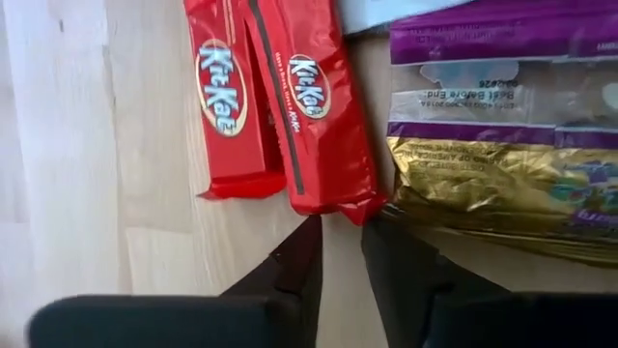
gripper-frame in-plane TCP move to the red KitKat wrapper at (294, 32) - 15 mm to the left and 65 mm up
